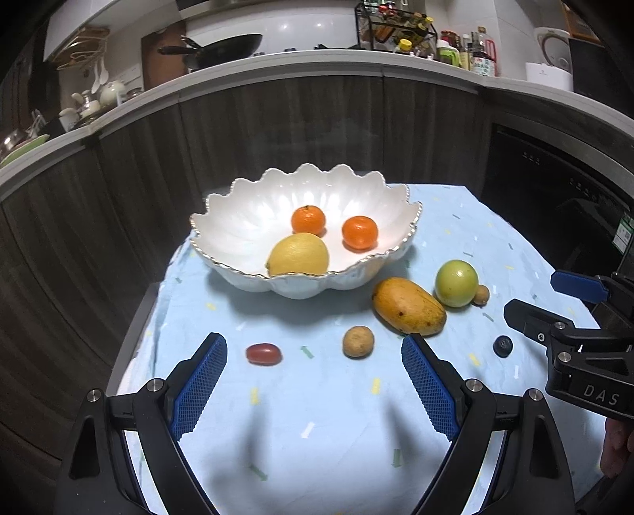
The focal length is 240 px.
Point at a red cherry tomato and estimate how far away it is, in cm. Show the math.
Position in the image: (264, 353)
Edges: (245, 354), (282, 354)
Apparent size = 282 − 245 = 37 px
True size ≈ 3.1 cm
Distance = focal length × true size / apparent size = 240 × 3.1 / 37 = 20.1 cm
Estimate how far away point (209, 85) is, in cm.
48.2
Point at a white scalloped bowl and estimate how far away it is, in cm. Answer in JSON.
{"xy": [238, 222], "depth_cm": 34.4}
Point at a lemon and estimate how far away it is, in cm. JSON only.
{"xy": [299, 254], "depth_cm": 22.5}
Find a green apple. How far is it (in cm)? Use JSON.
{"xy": [457, 283], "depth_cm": 20.5}
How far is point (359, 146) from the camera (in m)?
0.65
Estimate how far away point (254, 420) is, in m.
0.15
